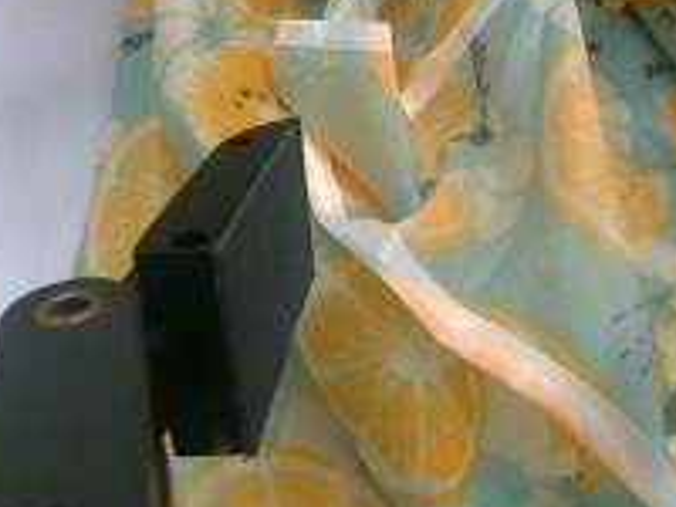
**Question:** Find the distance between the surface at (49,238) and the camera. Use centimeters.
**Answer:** 18.3

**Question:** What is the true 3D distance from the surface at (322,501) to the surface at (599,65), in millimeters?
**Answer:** 176

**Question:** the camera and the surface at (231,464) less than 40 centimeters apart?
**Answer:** yes

